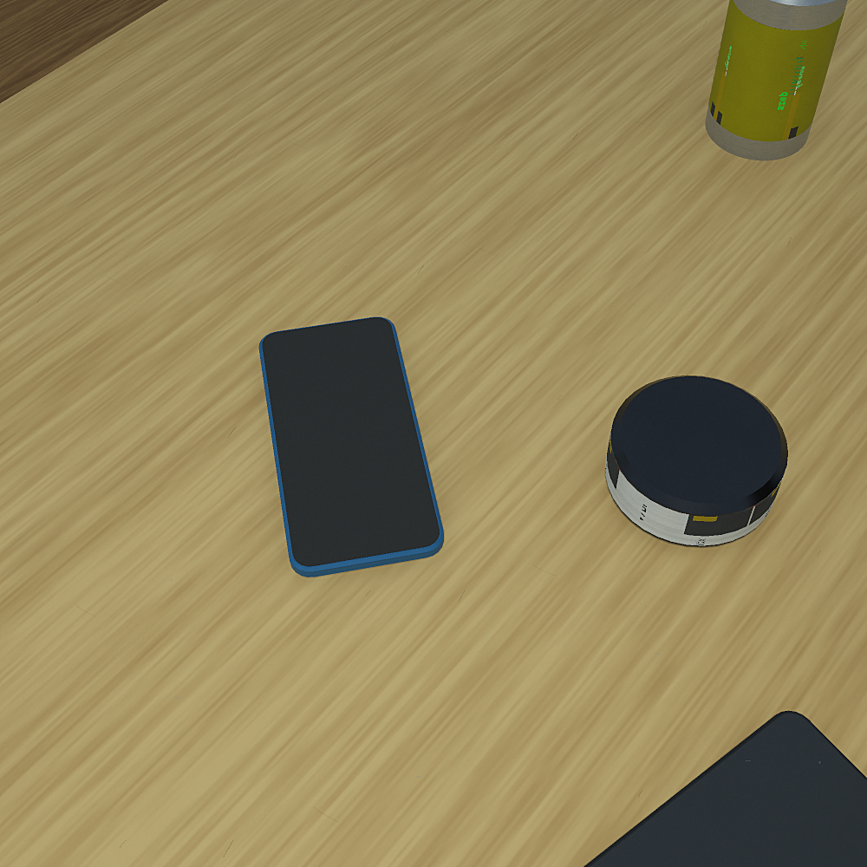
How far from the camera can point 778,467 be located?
57.9 cm

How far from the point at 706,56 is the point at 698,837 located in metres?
0.54

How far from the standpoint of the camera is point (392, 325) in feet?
2.21

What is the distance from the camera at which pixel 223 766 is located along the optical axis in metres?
0.53

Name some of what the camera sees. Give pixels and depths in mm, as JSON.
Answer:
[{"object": "phone", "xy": [348, 448], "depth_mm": 622}]

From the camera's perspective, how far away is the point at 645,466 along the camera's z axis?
58.0 centimetres

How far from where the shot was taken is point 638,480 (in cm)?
57.7

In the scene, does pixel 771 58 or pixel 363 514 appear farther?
pixel 771 58

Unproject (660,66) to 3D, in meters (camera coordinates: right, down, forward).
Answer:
(0.153, -0.247, 0.824)

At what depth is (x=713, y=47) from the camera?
32.94 inches

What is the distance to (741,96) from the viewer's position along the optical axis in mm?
736

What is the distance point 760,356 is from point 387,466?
0.22 m

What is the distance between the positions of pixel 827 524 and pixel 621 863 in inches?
8.05

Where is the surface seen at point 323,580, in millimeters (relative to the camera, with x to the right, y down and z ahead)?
(-52, 70, 584)

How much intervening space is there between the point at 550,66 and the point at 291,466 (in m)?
0.37

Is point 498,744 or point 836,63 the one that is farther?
point 836,63

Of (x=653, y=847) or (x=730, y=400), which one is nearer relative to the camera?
(x=653, y=847)

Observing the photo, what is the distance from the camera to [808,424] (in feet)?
2.09
